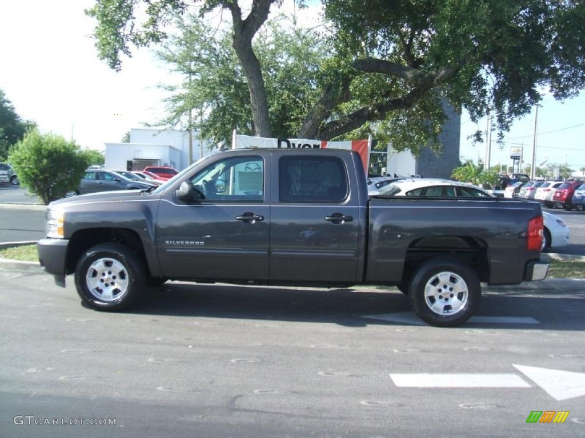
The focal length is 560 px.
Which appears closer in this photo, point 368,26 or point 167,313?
point 167,313

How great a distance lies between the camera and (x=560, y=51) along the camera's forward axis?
34.2ft

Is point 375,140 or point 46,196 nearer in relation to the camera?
point 46,196

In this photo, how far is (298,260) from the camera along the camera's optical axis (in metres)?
6.51

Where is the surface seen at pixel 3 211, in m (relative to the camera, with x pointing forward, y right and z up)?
(18.14, -9.45, 0.25)

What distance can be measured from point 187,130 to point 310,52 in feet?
18.8

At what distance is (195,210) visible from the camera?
6.60 m

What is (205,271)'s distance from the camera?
6672 mm

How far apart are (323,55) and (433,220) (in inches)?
619

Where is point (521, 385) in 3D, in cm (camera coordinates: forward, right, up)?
(489, 202, -147)

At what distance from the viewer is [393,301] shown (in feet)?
26.3

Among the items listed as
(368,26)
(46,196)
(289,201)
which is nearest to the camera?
(289,201)

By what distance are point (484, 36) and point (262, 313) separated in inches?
240

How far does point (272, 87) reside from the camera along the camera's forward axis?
2086cm

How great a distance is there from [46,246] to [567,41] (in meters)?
9.32

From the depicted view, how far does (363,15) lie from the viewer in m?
12.0

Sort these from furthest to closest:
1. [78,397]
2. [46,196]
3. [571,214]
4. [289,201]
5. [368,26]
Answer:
1. [571,214]
2. [46,196]
3. [368,26]
4. [289,201]
5. [78,397]

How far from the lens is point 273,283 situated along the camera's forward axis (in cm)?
671

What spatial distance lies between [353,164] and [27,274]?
5.85m

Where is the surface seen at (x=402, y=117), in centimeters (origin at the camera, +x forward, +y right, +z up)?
(1470, 291, 268)

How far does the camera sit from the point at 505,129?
11750mm

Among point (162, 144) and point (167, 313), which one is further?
point (162, 144)

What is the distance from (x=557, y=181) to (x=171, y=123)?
23.9 metres
